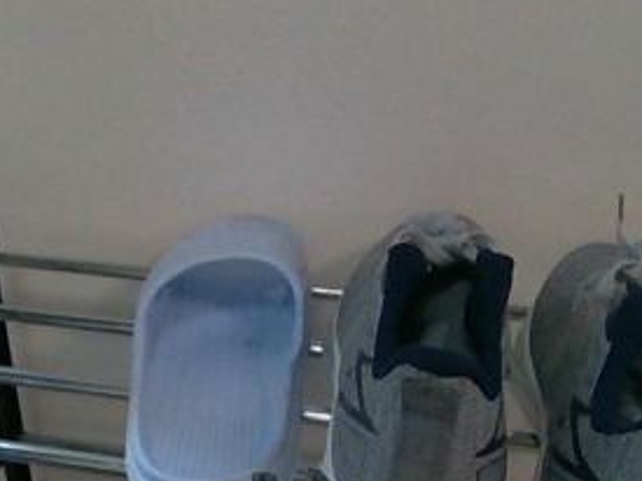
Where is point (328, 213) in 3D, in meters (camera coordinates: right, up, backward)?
(0.003, 0.017, -0.615)

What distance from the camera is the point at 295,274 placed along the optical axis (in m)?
0.51

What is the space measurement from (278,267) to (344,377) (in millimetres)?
98

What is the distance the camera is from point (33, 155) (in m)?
0.61

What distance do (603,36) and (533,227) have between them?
125mm

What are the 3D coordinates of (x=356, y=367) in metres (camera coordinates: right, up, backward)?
(0.014, -0.055, -0.405)

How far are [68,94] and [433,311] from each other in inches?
11.33

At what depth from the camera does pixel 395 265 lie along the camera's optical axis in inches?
17.08

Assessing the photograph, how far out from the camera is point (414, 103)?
57.5 cm

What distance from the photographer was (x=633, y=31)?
54.7 cm

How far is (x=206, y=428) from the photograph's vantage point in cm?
45.2

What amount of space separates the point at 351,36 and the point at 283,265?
14.8 cm

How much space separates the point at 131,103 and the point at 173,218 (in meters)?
0.08

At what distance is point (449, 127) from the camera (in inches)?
22.87

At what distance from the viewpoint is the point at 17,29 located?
1.858 ft

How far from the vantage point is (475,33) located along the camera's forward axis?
0.55 m

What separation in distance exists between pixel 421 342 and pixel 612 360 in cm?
8.2

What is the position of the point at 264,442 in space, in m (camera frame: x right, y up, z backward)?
(-0.027, -0.097, -0.441)
